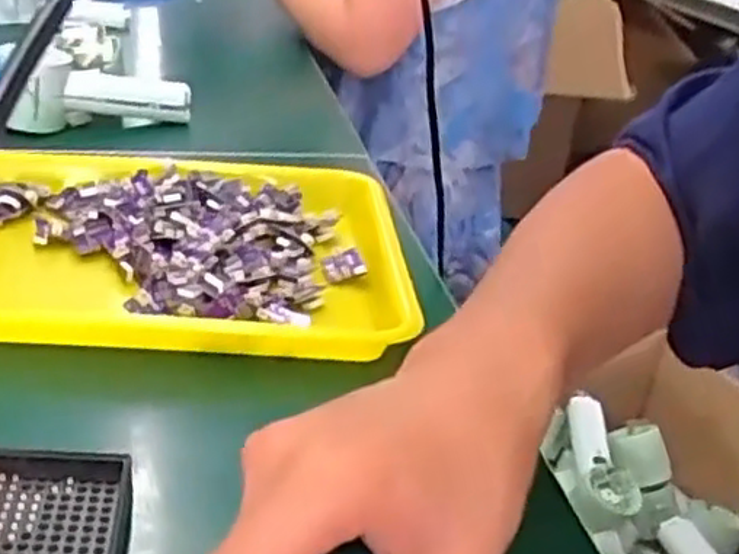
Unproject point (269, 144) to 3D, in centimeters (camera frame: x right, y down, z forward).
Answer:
(-13.6, -17.7, 121.5)

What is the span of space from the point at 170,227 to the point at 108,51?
1.159 ft

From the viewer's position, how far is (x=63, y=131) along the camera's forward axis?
807 millimetres

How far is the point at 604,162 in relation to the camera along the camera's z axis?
457 mm

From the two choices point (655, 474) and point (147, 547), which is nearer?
point (147, 547)

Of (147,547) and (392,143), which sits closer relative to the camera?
(147,547)

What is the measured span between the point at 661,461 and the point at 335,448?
0.904 m

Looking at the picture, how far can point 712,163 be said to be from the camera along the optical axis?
40.5cm

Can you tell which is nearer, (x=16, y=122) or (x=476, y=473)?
(x=476, y=473)

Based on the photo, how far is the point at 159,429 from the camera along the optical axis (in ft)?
1.481

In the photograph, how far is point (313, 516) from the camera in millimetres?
235

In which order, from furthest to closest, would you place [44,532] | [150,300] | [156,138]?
[156,138] → [150,300] → [44,532]

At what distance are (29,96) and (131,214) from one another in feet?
0.790

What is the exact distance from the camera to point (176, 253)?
0.565m

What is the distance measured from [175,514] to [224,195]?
31.3 centimetres

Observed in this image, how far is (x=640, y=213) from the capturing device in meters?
0.420

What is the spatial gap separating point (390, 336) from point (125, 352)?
0.149 m

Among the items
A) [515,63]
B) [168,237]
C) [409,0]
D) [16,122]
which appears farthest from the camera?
[515,63]

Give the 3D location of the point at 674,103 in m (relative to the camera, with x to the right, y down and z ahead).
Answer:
(0.141, -0.081, 0.457)

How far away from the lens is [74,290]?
21.98 inches

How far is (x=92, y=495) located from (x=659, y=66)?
2059mm

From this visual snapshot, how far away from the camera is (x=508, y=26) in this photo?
113.7cm

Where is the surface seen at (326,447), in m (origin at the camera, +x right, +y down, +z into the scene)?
(-0.012, 0.047, 0.246)
